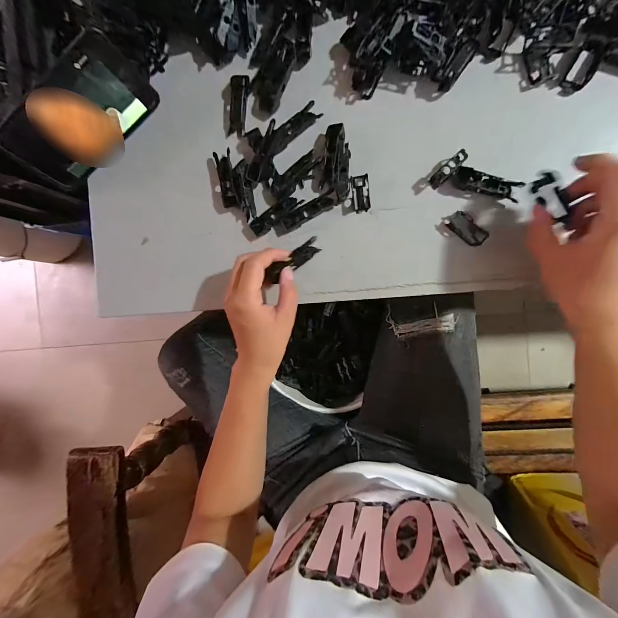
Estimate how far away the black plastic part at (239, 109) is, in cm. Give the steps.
Edge pixels: (239, 75), (237, 136)
Actual span ~ 7.0 cm
Span in the image = sqrt((239 - 237)**2 + (136 - 75)**2) = 61 px
Focal length ~ 290 px
Distance from the camera = focal length * actual span / span in the image = 290 * 7.0 / 61 = 33.3 cm
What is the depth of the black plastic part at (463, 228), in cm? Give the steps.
Edge pixels: (450, 215), (482, 244)
Actual span ~ 4.5 cm
Span in the image = sqrt((482 - 450)**2 + (244 - 215)**2) = 43 px
Distance from the camera = focal length * actual span / span in the image = 290 * 4.5 / 43 = 30.3 cm
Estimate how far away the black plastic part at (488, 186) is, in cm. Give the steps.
Edge pixels: (451, 182), (518, 201)
Actual span ~ 7.1 cm
Span in the image = sqrt((518 - 451)**2 + (201 - 182)**2) = 70 px
Distance from the camera = focal length * actual span / span in the image = 290 * 7.1 / 70 = 29.4 cm
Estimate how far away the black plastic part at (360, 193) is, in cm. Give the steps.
Edge pixels: (359, 175), (362, 212)
Actual span ~ 4.1 cm
Span in the image = sqrt((362 - 359)**2 + (212 - 175)**2) = 37 px
Distance from the camera = focal length * actual span / span in the image = 290 * 4.1 / 37 = 32.1 cm
